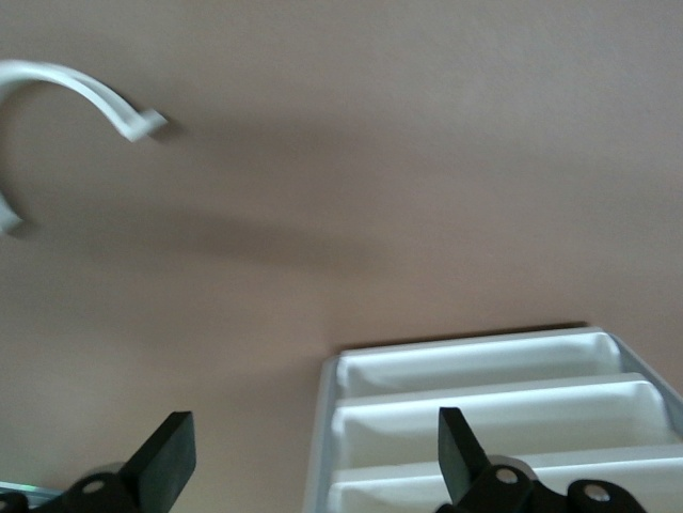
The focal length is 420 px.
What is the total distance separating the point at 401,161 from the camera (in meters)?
0.34

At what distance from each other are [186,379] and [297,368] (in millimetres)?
122

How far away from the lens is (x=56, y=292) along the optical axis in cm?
40.2

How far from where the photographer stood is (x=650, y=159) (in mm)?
339

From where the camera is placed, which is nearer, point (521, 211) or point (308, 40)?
point (308, 40)

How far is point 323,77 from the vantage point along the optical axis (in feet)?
1.05

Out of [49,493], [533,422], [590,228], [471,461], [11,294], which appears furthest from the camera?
[49,493]

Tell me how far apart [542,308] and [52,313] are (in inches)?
19.05

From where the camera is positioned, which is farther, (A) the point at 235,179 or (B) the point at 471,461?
(A) the point at 235,179

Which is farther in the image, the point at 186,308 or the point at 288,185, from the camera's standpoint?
the point at 186,308

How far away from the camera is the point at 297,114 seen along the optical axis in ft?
1.09

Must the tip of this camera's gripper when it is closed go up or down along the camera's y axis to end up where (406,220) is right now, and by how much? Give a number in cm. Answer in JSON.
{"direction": "up", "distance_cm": 9.8}

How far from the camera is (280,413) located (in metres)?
0.46

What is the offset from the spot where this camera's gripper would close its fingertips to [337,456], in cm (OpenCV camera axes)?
(0.5, 8.7, 15.1)

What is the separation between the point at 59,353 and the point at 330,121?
1.211 ft

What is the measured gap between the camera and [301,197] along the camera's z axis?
0.36 meters

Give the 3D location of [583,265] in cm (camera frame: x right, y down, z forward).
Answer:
(21.9, 0.4, 37.7)

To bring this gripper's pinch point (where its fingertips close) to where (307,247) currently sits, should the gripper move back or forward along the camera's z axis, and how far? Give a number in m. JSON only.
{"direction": "forward", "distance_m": 0.213}

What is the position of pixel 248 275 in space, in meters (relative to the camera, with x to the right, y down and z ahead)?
(-0.091, 0.013, 0.390)

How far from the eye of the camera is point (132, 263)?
387 mm

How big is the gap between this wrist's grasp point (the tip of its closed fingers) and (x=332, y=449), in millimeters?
175

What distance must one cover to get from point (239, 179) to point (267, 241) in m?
0.06

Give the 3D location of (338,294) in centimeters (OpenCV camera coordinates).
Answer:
(-0.6, 3.2, 39.5)

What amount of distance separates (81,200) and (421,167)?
0.30 m

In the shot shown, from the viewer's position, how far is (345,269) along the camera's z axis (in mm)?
385

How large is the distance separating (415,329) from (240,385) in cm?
19.6

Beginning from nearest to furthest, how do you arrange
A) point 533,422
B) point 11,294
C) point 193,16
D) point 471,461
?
point 471,461, point 193,16, point 533,422, point 11,294
